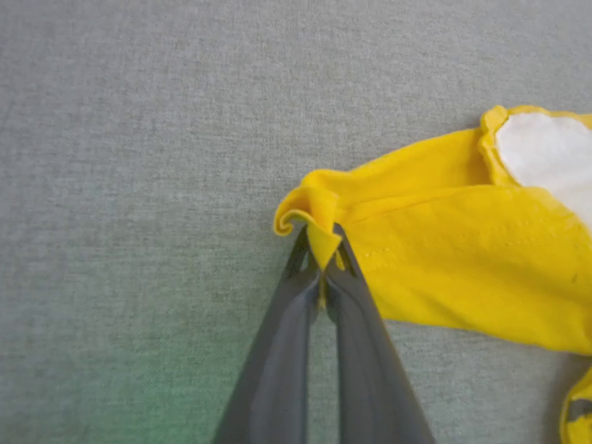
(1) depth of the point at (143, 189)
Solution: 11 centimeters
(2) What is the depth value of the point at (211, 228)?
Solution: 11 centimeters
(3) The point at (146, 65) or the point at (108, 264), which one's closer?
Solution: the point at (108, 264)
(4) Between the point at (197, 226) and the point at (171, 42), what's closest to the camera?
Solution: the point at (197, 226)
